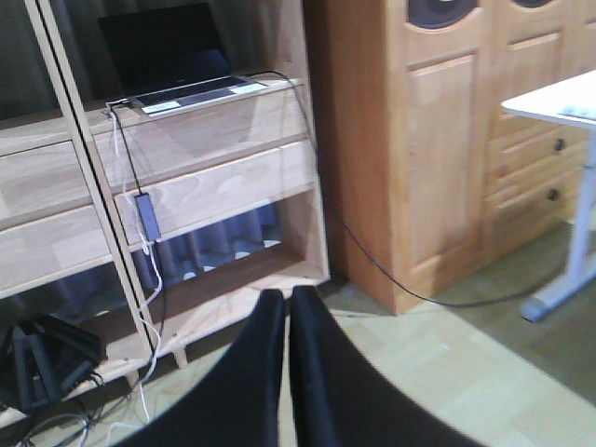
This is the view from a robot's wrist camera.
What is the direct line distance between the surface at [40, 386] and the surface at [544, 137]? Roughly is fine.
About 1.7 m.
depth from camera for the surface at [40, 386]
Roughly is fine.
About 1.2 m.
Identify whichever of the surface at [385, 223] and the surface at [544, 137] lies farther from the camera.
The surface at [544, 137].
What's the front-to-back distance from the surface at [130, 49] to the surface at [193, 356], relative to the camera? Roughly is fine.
About 0.2 m.
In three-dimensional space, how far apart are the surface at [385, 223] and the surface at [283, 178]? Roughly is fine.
About 0.3 m.
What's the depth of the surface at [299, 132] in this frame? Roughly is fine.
About 1.3 m.
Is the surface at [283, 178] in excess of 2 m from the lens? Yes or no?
No.
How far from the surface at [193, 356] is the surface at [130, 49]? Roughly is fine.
About 0.9 m.
